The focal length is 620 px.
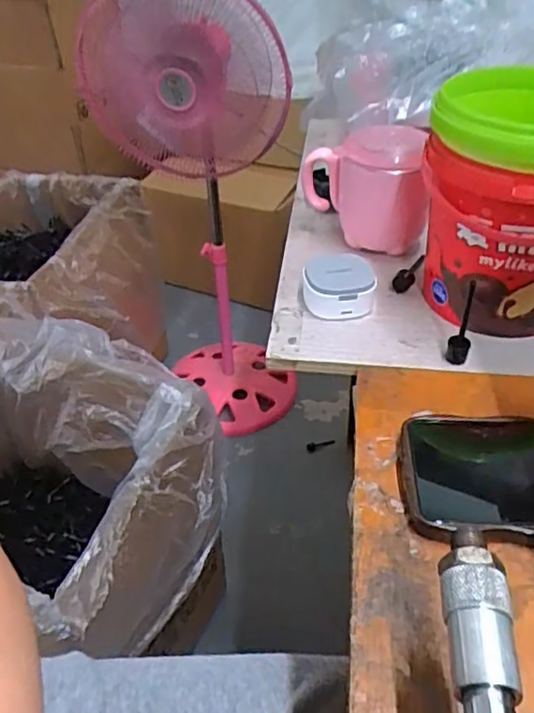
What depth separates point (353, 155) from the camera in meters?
0.492

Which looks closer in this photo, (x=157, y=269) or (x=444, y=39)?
(x=444, y=39)

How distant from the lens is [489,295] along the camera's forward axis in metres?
0.435

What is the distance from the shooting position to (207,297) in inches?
66.83

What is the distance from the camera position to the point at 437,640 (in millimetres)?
284

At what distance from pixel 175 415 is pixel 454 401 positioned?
42.3cm

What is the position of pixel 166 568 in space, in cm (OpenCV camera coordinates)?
(-10.3, 21.6, 63.9)

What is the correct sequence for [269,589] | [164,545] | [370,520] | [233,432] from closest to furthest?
[370,520] < [164,545] < [269,589] < [233,432]

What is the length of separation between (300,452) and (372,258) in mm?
842

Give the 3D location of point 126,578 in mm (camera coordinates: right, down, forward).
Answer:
(-135, 212, 598)

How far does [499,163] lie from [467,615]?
26.3cm

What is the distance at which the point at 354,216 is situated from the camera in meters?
0.557

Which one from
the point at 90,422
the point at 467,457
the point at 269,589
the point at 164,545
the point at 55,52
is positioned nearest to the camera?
the point at 467,457

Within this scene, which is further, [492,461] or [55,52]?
[55,52]

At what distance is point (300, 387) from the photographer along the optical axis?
4.743 ft

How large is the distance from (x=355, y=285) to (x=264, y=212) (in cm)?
107.6

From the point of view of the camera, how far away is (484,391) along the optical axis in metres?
0.402

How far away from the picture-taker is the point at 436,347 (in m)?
0.445

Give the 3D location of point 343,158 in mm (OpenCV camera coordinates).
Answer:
(63, -162, 508)

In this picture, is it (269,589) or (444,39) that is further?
(269,589)

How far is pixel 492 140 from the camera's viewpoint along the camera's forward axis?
367 millimetres

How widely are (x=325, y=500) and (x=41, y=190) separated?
914 millimetres

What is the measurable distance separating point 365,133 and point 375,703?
1.378 ft
